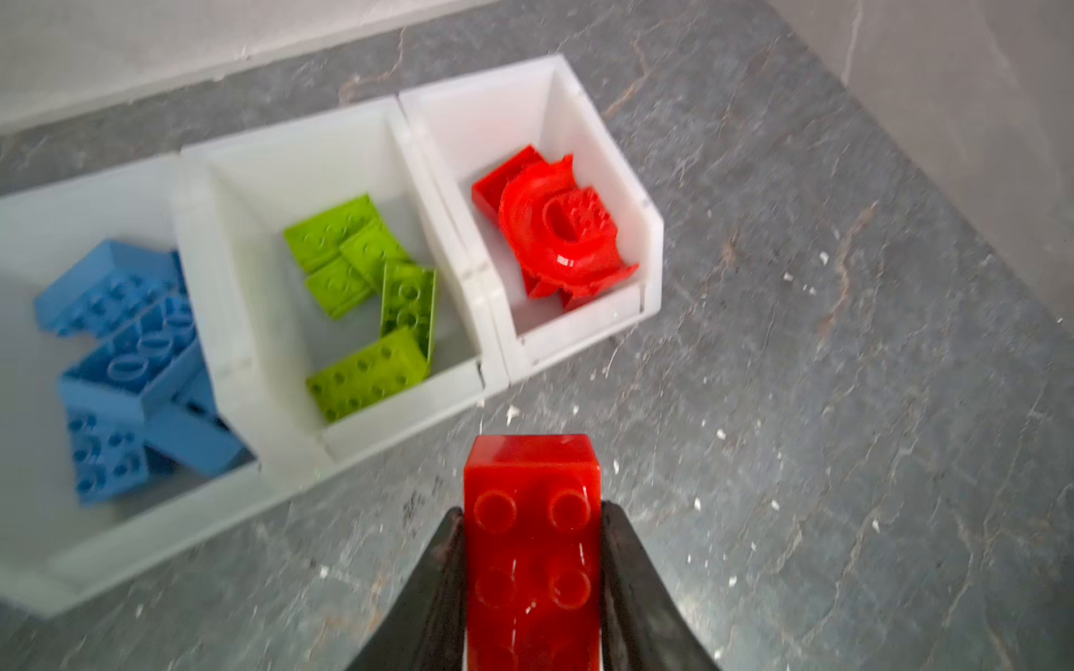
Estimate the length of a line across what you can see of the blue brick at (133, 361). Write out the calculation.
Real size ≈ 4.2 cm
Edge pixels: (113, 334), (167, 404)
Size in the image = sqrt((167 - 113)^2 + (404 - 334)^2) = 88 px
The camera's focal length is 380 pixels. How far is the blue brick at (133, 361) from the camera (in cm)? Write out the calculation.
Depth = focal length * real size / size in the image = 380 * 4.2 / 88 = 18.1 cm
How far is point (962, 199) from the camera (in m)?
0.43
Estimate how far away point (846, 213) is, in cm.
36.8
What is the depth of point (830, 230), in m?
0.36
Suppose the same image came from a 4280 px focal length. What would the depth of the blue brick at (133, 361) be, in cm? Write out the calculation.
Depth = focal length * real size / size in the image = 4280 * 4.2 / 88 = 204.3 cm
